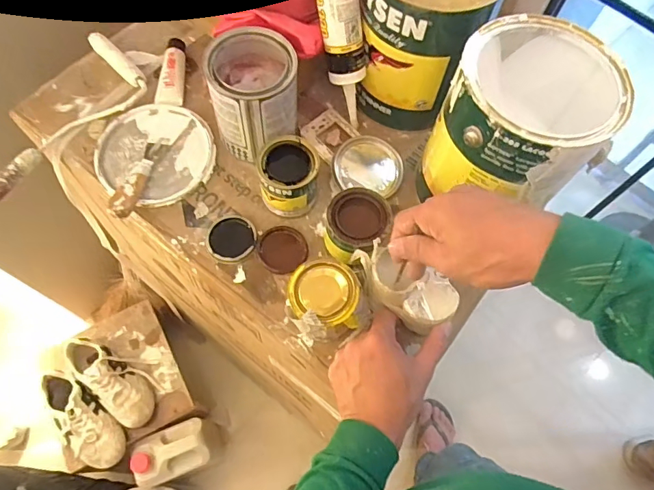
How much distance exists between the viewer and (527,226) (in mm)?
340

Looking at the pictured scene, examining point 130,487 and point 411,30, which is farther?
point 130,487

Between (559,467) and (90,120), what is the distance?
1.573m

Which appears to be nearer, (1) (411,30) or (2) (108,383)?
(1) (411,30)

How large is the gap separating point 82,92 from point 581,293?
657 millimetres

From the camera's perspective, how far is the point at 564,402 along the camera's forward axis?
1430 millimetres

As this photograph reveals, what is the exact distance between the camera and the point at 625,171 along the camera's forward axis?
62.88 inches

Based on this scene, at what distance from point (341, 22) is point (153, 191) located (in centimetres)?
30.9

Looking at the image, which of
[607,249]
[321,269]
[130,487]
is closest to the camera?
[607,249]

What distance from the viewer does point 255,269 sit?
0.563 meters

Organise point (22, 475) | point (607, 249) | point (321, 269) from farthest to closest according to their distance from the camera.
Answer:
point (22, 475) → point (321, 269) → point (607, 249)

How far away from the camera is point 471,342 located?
155.4 centimetres

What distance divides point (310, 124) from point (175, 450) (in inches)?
33.63

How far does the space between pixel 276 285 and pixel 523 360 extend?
3.937ft

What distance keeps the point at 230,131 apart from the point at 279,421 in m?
1.019

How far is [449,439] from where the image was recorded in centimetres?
127.2

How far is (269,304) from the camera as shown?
55.6cm

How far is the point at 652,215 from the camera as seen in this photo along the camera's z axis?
1.543 metres

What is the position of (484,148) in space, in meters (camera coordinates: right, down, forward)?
(0.152, -0.093, 0.449)

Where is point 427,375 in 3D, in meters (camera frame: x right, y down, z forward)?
(0.102, 0.132, 0.470)

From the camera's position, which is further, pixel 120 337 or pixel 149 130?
pixel 120 337

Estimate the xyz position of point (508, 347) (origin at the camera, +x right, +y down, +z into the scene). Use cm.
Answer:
(59.0, 33.4, 150.8)

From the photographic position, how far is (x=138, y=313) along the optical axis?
46.97 inches
